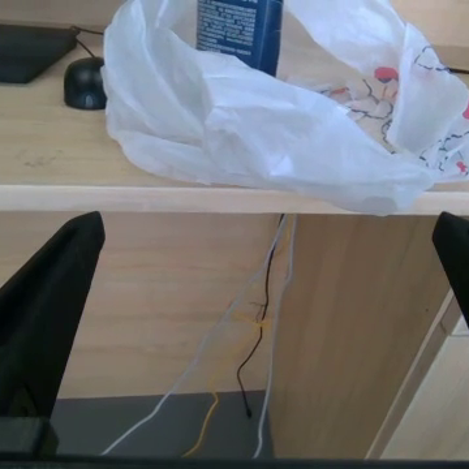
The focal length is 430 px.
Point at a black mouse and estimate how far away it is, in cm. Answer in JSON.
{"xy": [86, 98], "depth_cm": 37.4}
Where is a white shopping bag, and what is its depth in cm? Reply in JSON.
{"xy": [352, 130], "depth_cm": 19.1}
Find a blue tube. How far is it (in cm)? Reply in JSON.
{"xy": [239, 24], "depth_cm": 28.1}
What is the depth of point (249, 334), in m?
1.042
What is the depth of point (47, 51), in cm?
47.9
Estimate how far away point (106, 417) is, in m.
1.116
